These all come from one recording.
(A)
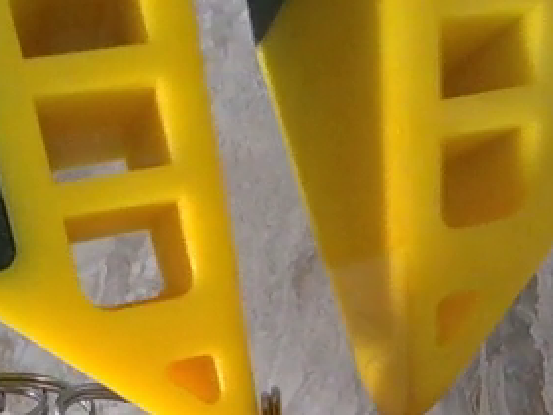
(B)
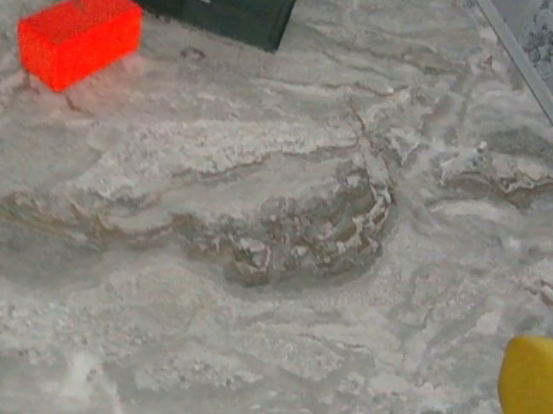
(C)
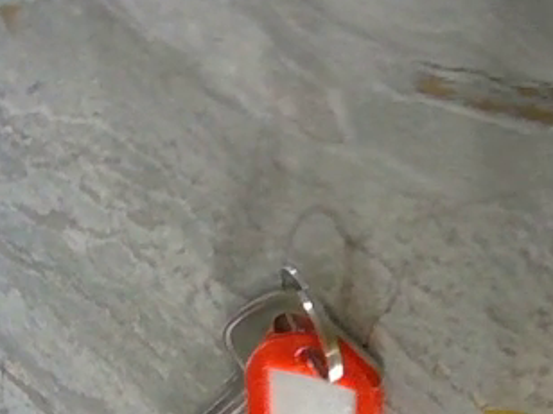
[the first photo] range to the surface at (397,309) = 8.2 centimetres
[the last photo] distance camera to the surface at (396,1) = 8.2 centimetres
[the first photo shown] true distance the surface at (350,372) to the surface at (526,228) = 33.9 centimetres
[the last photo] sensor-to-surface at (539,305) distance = 8.9 centimetres
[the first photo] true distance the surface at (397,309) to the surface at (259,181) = 37.6 centimetres
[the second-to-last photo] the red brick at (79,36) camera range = 26.2 centimetres
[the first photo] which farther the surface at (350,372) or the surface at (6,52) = the surface at (350,372)
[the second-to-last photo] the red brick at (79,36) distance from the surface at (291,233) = 14.3 centimetres
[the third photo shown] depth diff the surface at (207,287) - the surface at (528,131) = 3.4 centimetres
